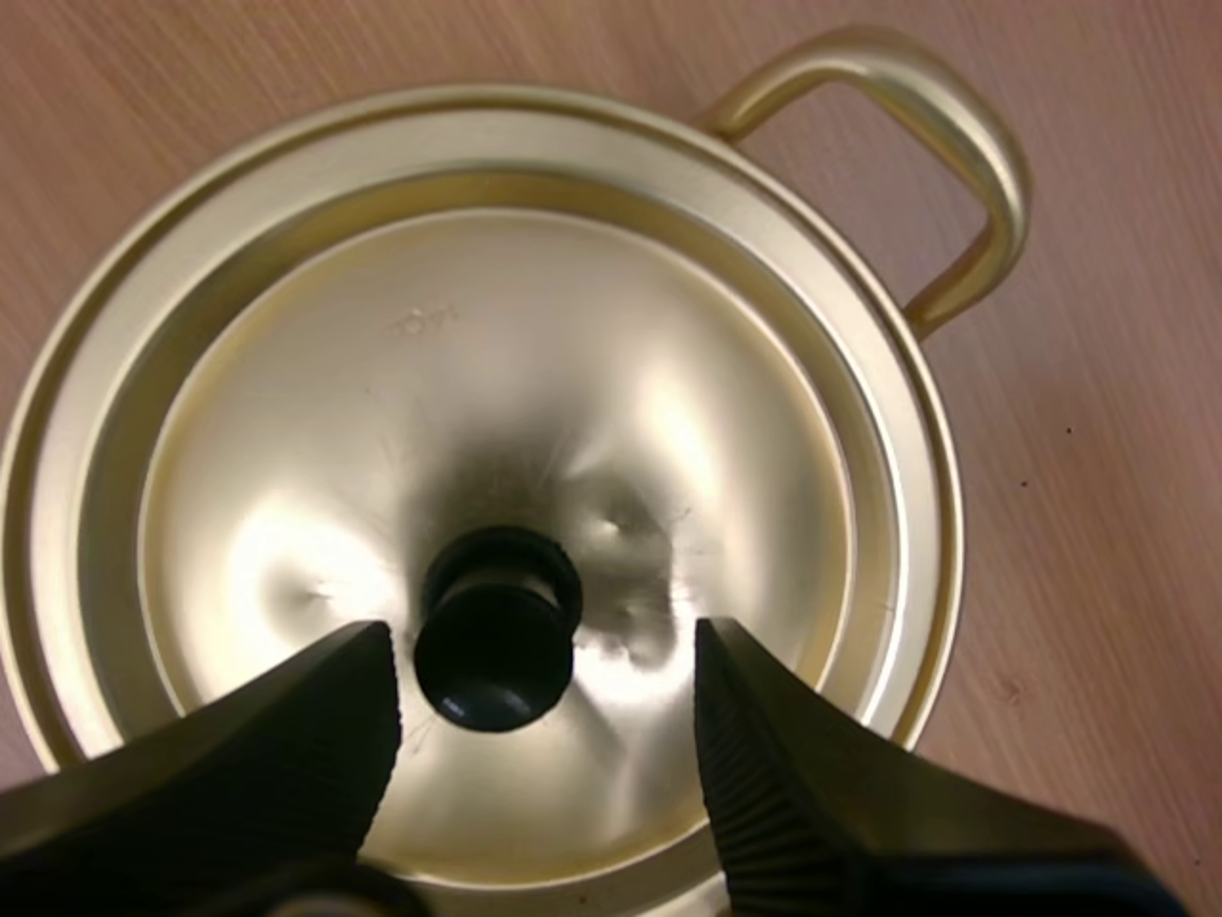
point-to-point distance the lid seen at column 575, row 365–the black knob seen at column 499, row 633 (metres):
0.050
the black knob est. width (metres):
0.022
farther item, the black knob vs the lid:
lid
